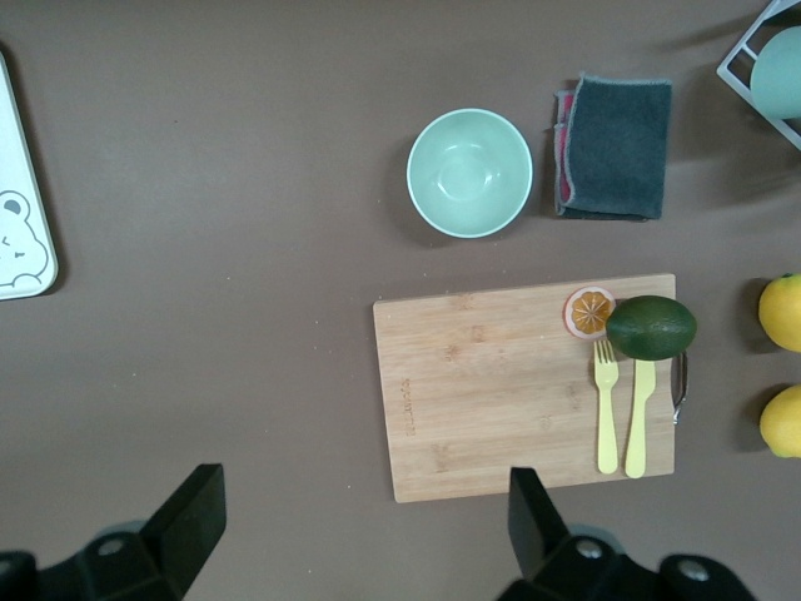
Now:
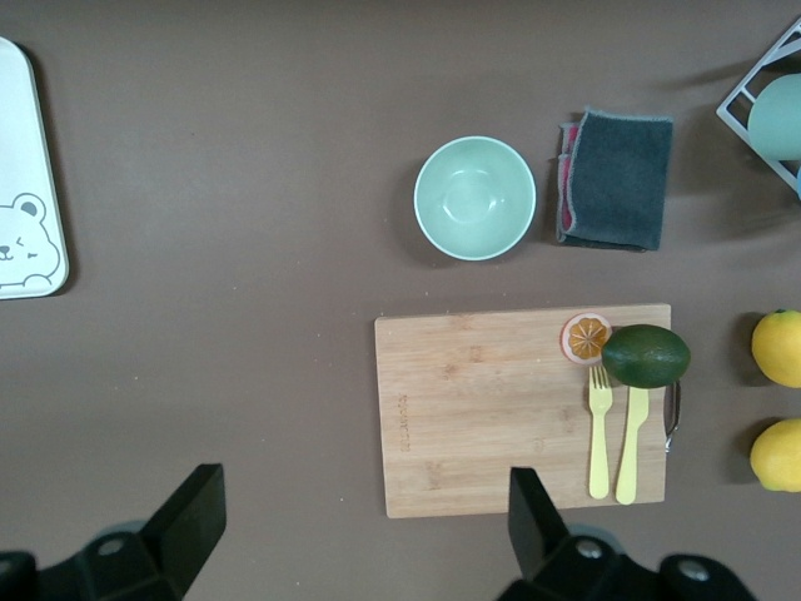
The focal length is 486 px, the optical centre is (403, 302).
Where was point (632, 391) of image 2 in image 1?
[638, 364]
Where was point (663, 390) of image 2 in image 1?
[670, 361]
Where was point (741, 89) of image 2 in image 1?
[742, 46]
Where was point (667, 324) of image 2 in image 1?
[672, 294]
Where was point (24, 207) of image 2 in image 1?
[7, 205]
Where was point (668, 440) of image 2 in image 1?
[676, 411]
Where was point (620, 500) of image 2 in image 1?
[629, 474]
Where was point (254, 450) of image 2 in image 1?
[258, 441]
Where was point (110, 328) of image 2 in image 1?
[105, 325]
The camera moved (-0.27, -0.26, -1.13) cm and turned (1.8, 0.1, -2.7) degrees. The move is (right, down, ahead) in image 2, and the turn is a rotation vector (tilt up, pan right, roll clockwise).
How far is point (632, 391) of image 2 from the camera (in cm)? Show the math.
In image 1: (638, 364)
Lens distortion: small
Without the rotation = (638, 364) rotated by (-1.8, -0.1, 2.7) degrees = (635, 391)
Disparity in x = 635 − 632 = 3 px, too small to triangulate
Estimated depth ≈ 54.3 cm
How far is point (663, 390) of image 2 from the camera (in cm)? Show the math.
In image 1: (670, 361)
Lens distortion: small
Without the rotation = (670, 361) rotated by (-1.8, -0.1, 2.7) degrees = (667, 389)
Disparity in x = 667 − 663 = 4 px, too small to triangulate
Estimated depth ≈ 54.9 cm
